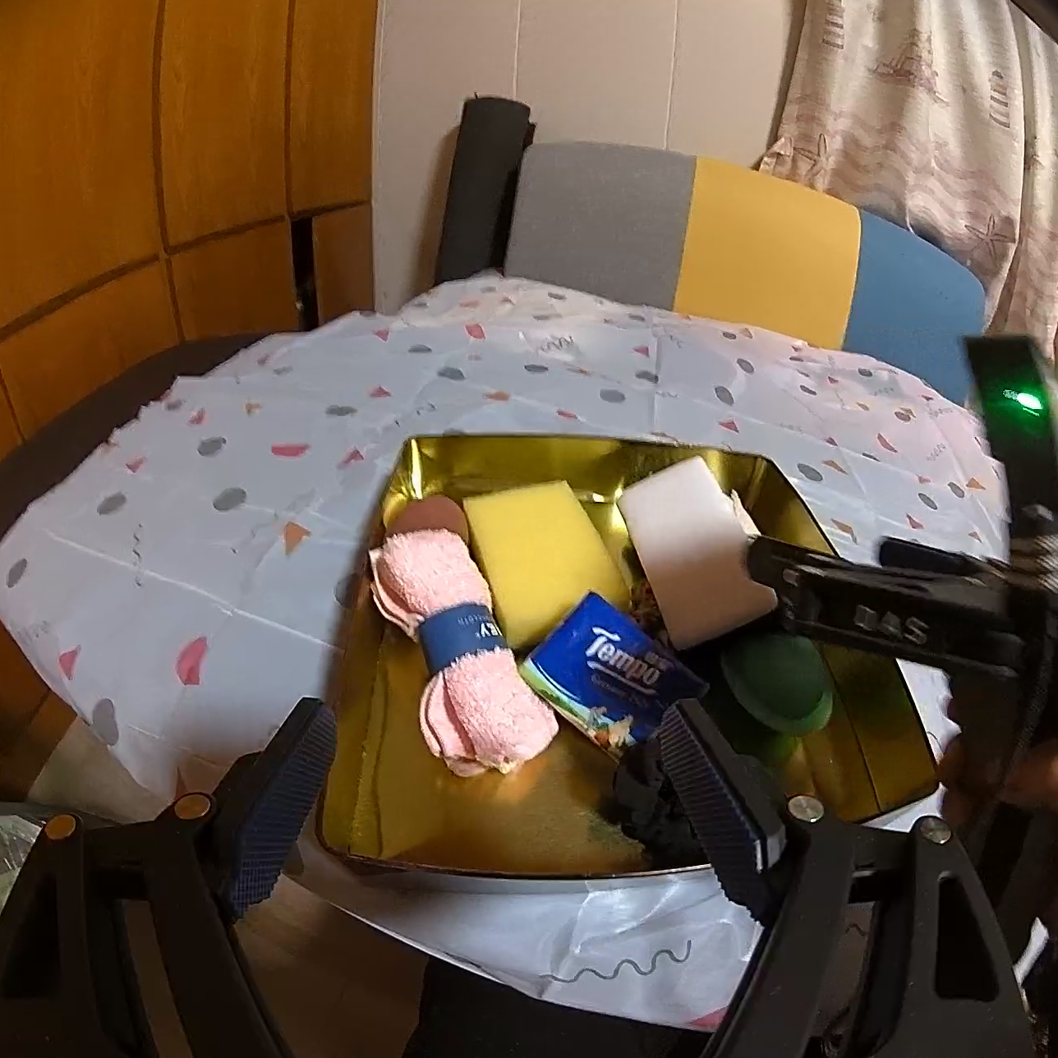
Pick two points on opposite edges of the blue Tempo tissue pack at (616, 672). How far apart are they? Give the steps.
Real size: about 5.3 cm
Endpoints: (571, 723), (649, 636)
Size in the image = sqrt((649 - 571)^2 + (723 - 636)^2) = 117 px
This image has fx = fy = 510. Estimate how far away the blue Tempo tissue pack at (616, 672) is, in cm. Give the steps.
Distance from the camera = focal length * real size / size in the image = 510 * 5.3 / 117 = 23.1 cm
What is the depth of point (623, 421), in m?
0.467
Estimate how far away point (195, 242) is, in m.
0.697
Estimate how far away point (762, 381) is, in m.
0.619
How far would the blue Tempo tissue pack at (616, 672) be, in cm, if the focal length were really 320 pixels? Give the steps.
Distance from the camera = focal length * real size / size in the image = 320 * 5.3 / 117 = 14.5 cm
